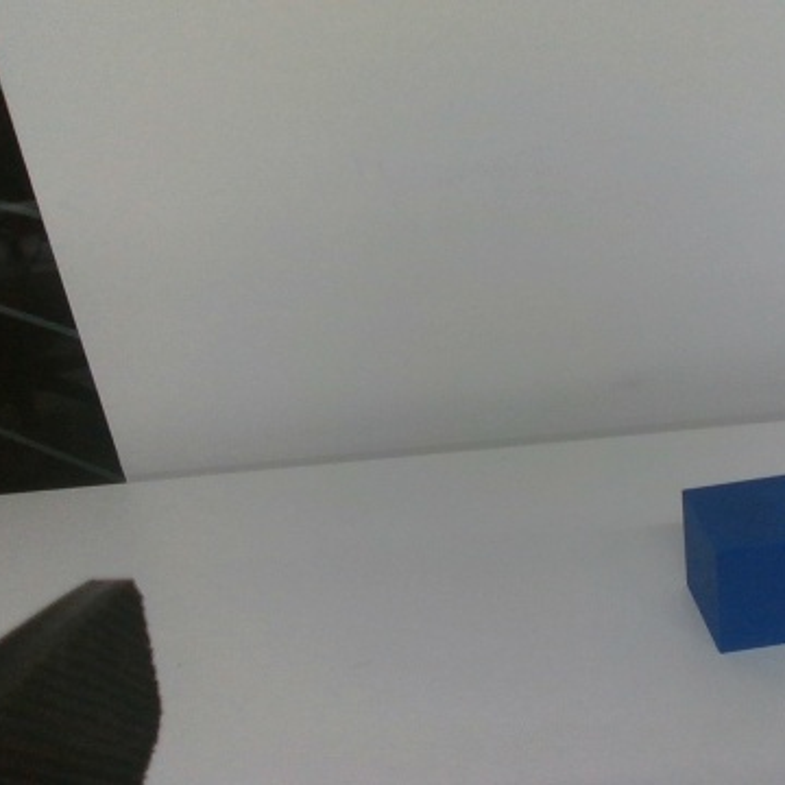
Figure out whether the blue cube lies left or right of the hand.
Right.
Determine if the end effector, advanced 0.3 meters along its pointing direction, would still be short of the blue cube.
No.
